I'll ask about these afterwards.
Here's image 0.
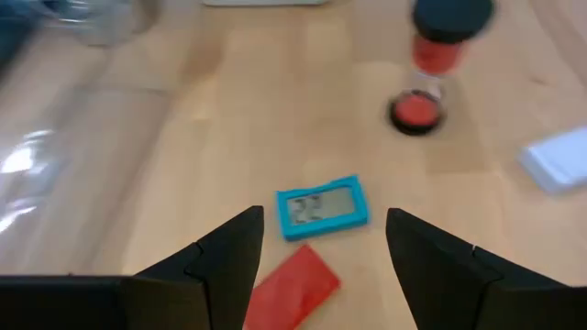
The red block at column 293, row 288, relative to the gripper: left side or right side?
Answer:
Left.
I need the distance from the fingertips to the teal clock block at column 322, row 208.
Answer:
104 millimetres.
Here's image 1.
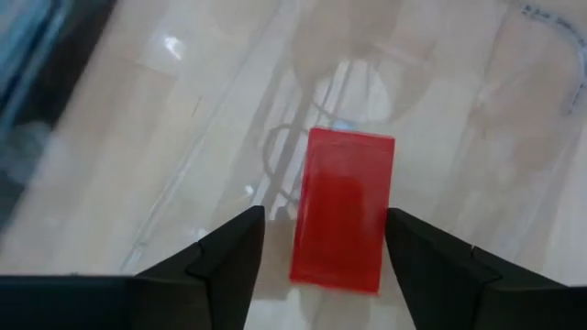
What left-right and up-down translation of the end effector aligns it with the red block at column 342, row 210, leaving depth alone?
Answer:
8 millimetres right / 2 millimetres up.
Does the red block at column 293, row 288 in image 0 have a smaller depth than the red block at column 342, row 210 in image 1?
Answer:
No.
